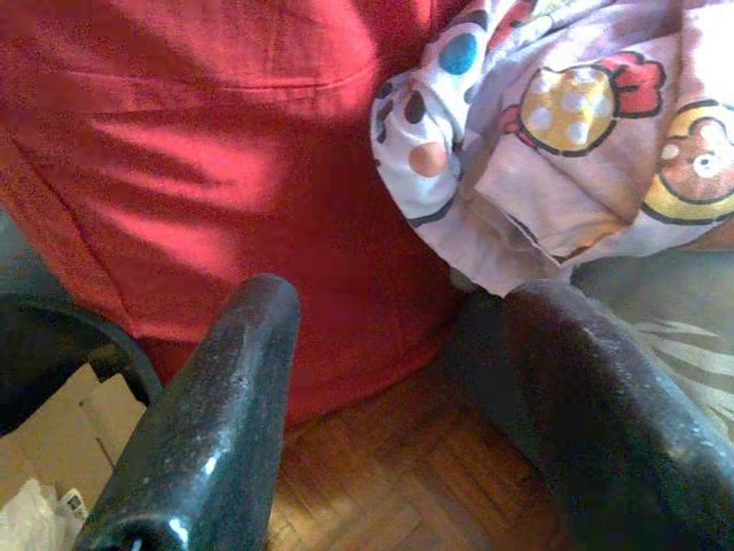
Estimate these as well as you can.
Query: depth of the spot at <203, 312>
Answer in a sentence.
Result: The estimated depth of the spot at <203, 312> from the camera is 365 millimeters.
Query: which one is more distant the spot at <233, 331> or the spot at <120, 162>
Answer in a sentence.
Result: Of the pair the spot at <233, 331> and the spot at <120, 162>, the one farther out is the spot at <120, 162>.
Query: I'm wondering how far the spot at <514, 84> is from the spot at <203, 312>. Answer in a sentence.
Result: The spot at <203, 312> and the spot at <514, 84> are 284 millimeters apart.
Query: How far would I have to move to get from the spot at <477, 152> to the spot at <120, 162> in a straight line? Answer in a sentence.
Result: The distance from the spot at <477, 152> to the spot at <120, 162> is 226 millimeters.
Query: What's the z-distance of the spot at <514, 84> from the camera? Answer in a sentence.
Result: The estimated depth of the spot at <514, 84> from the camera is 309 millimeters.
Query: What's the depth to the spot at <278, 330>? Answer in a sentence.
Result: The spot at <278, 330> appears at a camera distance of 81 millimeters.
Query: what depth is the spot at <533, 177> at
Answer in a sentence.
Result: The distance from the camera to the spot at <533, 177> comes out to 293 millimeters.
